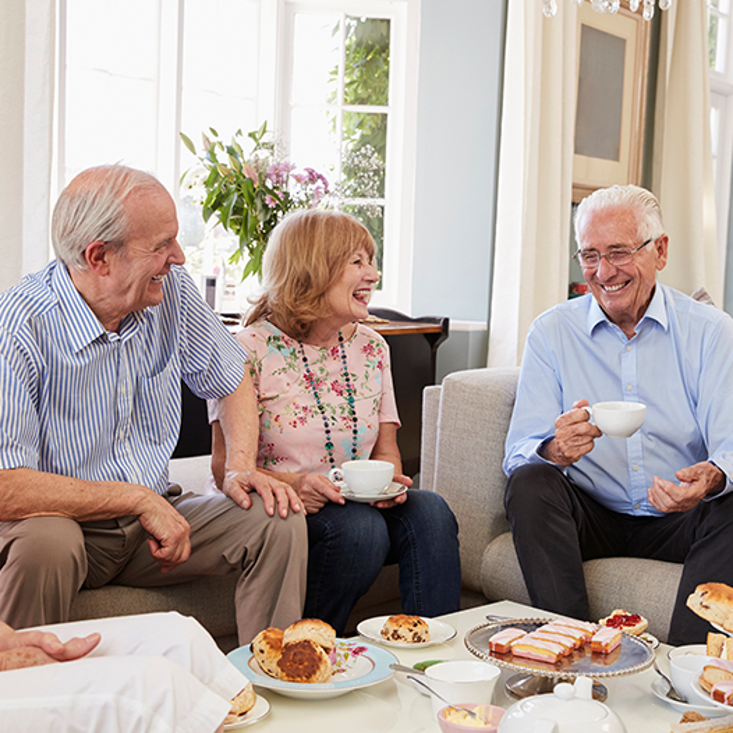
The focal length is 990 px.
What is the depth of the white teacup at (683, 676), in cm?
132.9
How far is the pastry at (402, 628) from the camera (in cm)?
155.5
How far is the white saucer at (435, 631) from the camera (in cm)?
160.2
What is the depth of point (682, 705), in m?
1.379
